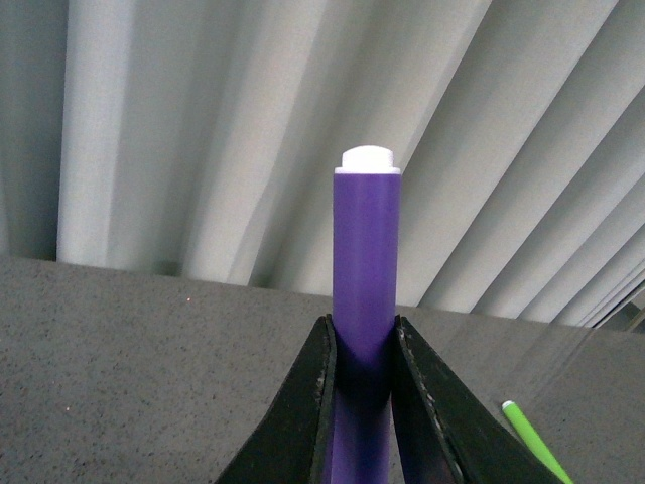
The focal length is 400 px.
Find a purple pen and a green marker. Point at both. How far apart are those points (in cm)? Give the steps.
Purple pen: pixel (368, 178), depth ~ 8.5 cm
Green marker: pixel (511, 410), depth ~ 44.1 cm
Difference in the image plane ~ 27.8 cm
Depth difference = 44.1 - 8.5 = 35.6 cm
Distance = sqrt(difference in the image plane**2 + depth difference**2) = sqrt(27.8**2 + 35.6**2) = 45.2 cm
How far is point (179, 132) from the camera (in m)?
0.392
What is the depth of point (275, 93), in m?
0.348
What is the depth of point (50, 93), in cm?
34.4
